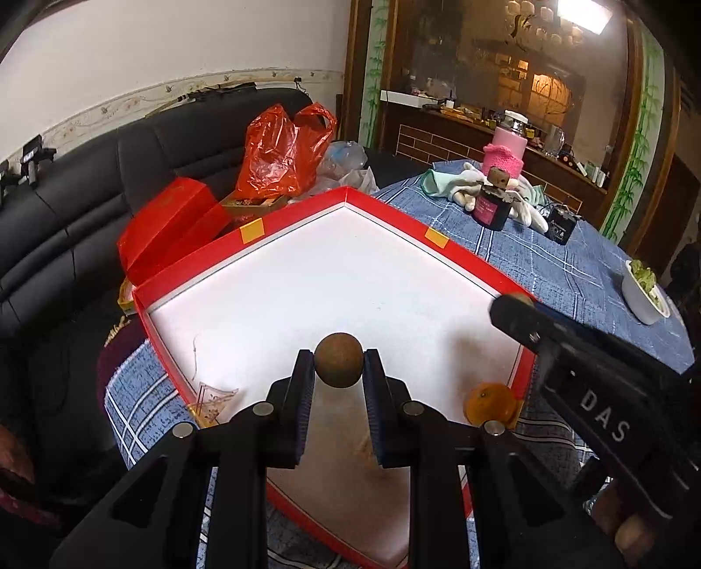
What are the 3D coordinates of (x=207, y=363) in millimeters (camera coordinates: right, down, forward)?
(-90, 52, 167)

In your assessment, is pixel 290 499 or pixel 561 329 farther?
pixel 290 499

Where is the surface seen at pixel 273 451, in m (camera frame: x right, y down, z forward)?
(-0.018, 0.046, 0.064)

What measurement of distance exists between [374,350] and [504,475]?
0.08 metres

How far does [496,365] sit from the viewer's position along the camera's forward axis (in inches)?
7.37

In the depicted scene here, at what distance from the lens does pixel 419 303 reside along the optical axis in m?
0.23

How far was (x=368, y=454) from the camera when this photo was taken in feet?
0.45

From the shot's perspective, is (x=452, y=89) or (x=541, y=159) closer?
(x=541, y=159)

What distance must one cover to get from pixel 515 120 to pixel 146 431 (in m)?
0.64

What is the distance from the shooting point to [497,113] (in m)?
0.92

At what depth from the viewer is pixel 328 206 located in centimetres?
30.5

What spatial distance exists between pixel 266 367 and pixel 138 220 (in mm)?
759

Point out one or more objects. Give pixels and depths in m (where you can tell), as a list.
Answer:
- white bowl (642, 293)
- red tray (473, 258): 0.249 m
- orange (490, 402): 0.138 m
- black sofa (79, 184)
- brown round fruit (338, 360): 0.110 m
- red plastic bag (281, 149): 0.728 m

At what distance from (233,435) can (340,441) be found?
0.10 meters

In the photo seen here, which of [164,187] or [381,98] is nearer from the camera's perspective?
[164,187]

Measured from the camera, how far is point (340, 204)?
0.32 meters

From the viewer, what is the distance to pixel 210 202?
622 mm

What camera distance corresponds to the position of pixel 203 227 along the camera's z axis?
0.64 metres
